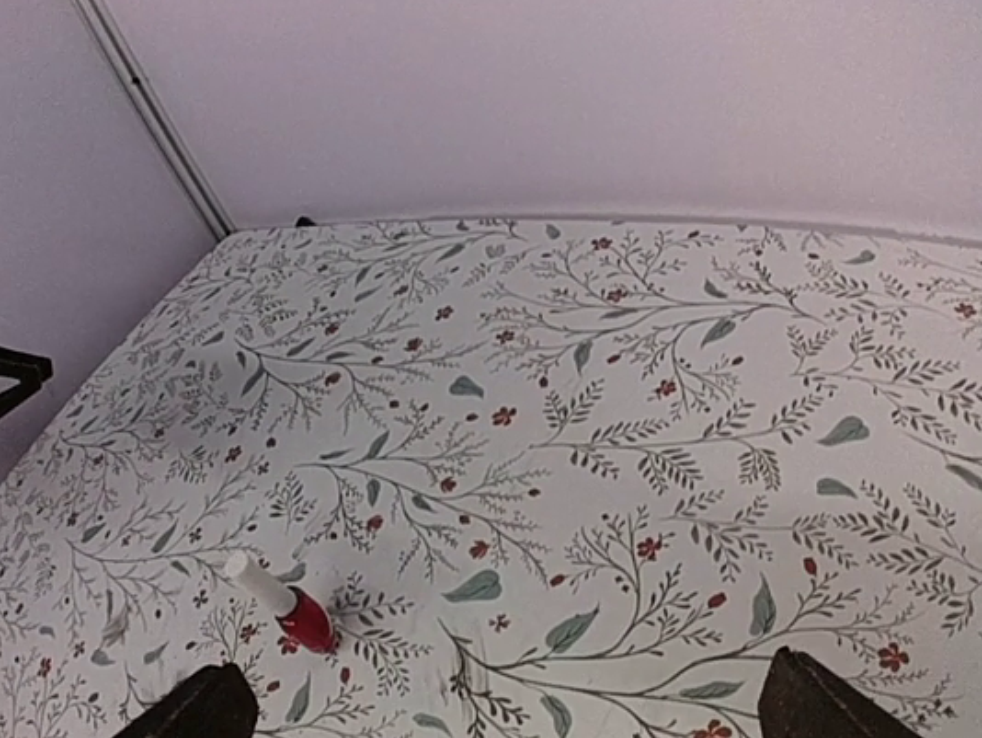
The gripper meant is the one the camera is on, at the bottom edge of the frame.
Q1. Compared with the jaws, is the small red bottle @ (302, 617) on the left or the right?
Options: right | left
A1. left

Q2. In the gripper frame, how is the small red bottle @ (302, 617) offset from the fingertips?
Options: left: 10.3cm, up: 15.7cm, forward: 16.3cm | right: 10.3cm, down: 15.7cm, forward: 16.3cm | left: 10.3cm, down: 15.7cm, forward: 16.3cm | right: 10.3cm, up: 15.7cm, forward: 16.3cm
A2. left: 10.3cm, down: 15.7cm, forward: 16.3cm

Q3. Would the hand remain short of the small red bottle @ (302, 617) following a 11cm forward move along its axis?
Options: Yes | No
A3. Yes

